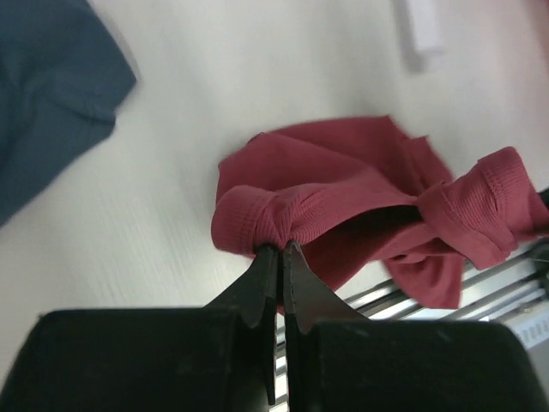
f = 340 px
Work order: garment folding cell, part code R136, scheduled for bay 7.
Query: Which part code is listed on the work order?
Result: R136
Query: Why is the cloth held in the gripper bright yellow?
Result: It's actually dark red, not yellow.
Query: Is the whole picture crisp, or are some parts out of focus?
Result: Some parts are blurry, especially toward the edges.
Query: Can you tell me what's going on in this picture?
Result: A black gripper is at the edge of a crumpled dark red cloth over a white surface, with a dark blue-grey cloth lying off to the left.
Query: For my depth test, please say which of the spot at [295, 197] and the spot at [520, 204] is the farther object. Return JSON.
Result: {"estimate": "spot at [520, 204]"}
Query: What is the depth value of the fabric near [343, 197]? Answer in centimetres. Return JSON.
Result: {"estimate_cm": 17.3}
